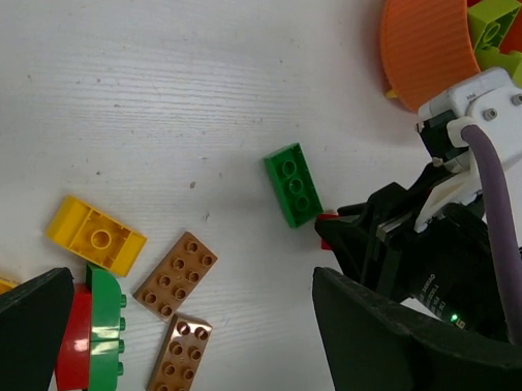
[request] Making a two-panel strip of the yellow brick near (95, 236) and the lime brick near (492, 20) arranged as they are in the photo, which panel goes on the left, the yellow brick near (95, 236) or the lime brick near (492, 20)?
[reply] the yellow brick
[request] Measuring the yellow brick near (95, 236)'s sideways offset from the gripper along the camera's left-to-right axis, is it positive or negative?
[reply] negative
[request] Would the lime brick near (492, 20) be cut away before the middle if you cropped the photo bit by bit from its left side?
[reply] no
[request] Turning the camera which way, right or left, would succeed in moving the brown brick near (175, 275) toward the centre of the frame?
[reply] left
